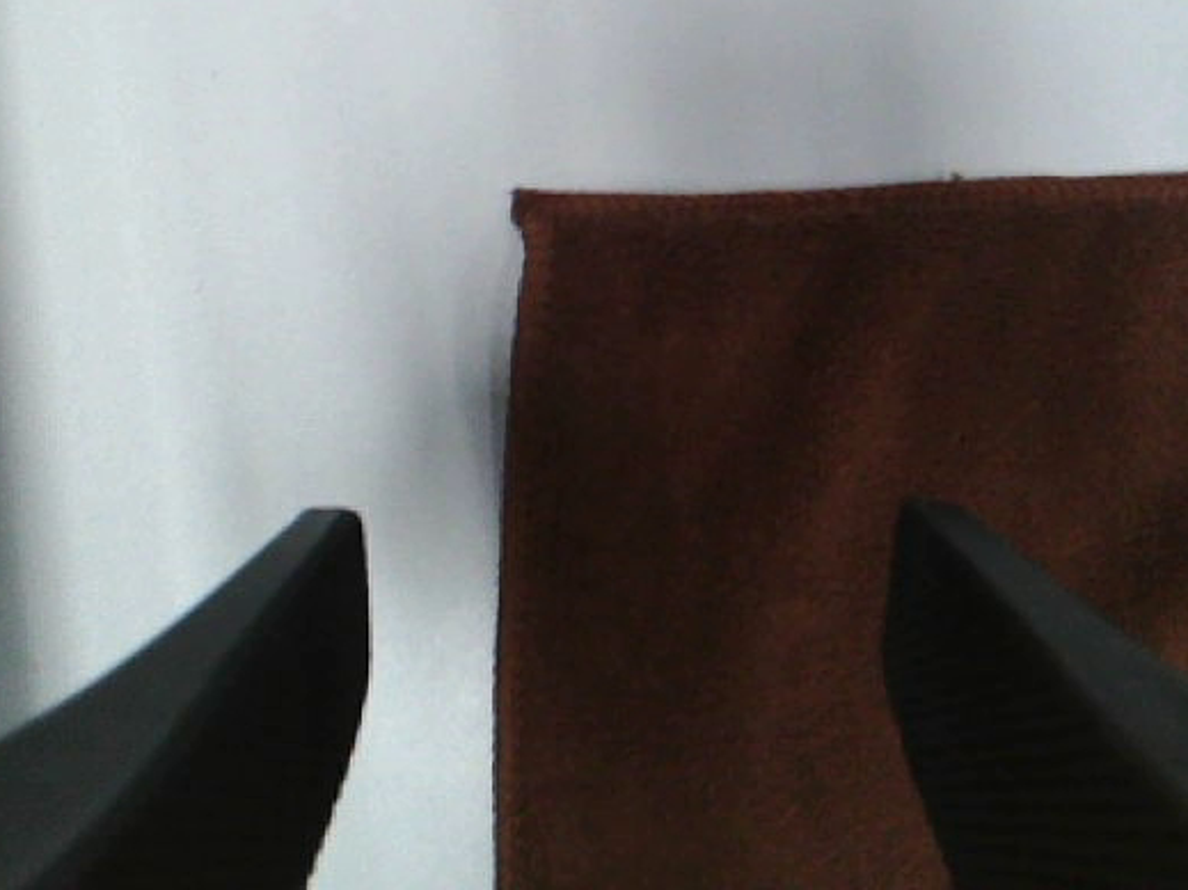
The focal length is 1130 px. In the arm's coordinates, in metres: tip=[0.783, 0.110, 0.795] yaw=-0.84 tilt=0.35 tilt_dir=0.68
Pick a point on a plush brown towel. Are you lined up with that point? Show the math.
Plush brown towel: pixel (1111, 364)
Going straight down, the gripper lands at: (608, 477)
Error right in the picture ≈ 0.082 m
Error up in the picture ≈ 0.020 m
Picture right, in the arm's axes = (cos(yaw), sin(yaw)) = (cos(-0.84), sin(-0.84)) = (0.667, -0.745)
Picture up, in the arm's axes = (-sin(yaw), cos(yaw)) = (0.745, 0.667)
Move = error right × picture right + error up × picture up = 0.082 × (0.667, -0.745) + 0.020 × (0.745, 0.667) = (0.070, -0.048) m
New position = tip + move = (0.783, 0.110) + (0.070, -0.048) = (0.853, 0.062) m
Distance to move = √(0.070² + (-0.048)²) = 0.085 m
Lined up (within 0.02 m)? 0.085 ≥ 0.02, so no
